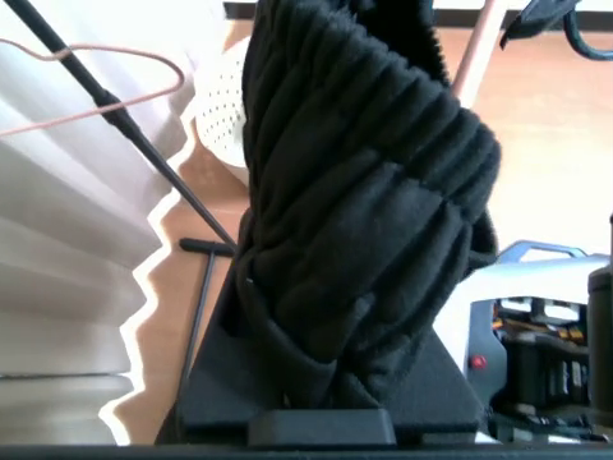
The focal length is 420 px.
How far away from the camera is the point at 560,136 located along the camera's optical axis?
4.654ft

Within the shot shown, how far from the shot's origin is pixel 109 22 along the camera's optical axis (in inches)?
39.04

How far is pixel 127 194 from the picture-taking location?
126.7cm

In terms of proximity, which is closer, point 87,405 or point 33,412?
point 33,412

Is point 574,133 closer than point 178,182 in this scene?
No

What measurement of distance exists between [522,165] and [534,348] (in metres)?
0.655

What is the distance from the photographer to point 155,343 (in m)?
1.330

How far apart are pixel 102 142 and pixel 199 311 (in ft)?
1.956

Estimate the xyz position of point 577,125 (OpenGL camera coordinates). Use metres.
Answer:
(0.875, 0.338, -1.422)

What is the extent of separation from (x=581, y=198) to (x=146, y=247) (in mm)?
1374

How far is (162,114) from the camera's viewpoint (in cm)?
133.6

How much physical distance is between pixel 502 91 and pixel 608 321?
4.079ft

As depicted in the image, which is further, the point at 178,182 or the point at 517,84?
the point at 517,84

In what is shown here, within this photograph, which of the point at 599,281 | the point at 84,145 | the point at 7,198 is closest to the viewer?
the point at 599,281

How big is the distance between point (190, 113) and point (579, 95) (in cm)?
134.1

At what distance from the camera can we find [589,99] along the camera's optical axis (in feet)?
4.747

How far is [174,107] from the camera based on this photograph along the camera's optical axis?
1.406 meters

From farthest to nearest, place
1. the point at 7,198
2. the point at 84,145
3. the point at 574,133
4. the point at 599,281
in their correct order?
1. the point at 574,133
2. the point at 84,145
3. the point at 7,198
4. the point at 599,281

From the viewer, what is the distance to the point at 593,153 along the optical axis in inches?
54.49

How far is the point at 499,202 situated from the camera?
4.476ft

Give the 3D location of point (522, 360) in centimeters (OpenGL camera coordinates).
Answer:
(48.9, -29.8, -98.8)

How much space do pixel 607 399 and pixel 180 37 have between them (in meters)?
1.454

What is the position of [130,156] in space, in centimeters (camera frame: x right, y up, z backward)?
(-51.7, 21.7, -118.7)
